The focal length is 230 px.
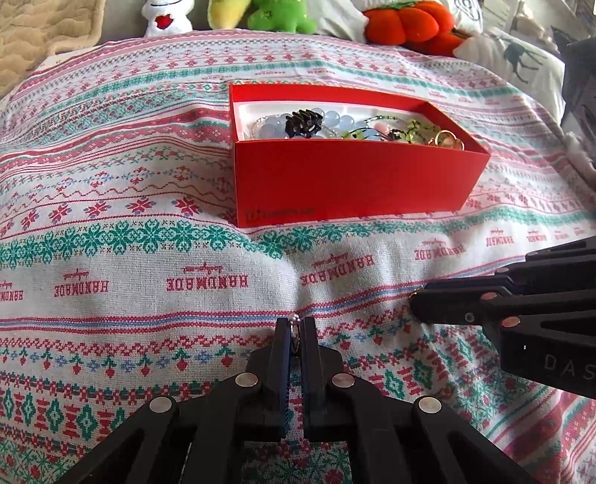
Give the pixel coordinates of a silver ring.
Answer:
(294, 331)

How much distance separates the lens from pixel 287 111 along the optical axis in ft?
0.61

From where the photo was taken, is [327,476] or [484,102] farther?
[484,102]

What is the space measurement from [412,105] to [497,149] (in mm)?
191

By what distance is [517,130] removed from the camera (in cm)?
36.6

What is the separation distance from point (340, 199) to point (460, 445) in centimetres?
14.1

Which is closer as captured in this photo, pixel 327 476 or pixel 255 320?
pixel 327 476

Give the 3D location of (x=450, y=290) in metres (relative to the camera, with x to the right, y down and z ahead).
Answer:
(0.076, 0.020, 0.121)

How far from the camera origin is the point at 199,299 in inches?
4.83

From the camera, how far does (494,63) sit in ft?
1.67

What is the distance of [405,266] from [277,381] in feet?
0.35

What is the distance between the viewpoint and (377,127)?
0.604 feet

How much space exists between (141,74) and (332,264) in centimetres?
38.2

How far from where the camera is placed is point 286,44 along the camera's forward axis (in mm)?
352

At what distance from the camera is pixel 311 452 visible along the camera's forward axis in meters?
0.09

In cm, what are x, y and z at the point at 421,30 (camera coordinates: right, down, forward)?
(36.7, -65.8, 56.1)

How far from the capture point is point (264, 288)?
0.439 ft

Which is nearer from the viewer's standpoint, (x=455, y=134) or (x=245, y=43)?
(x=455, y=134)
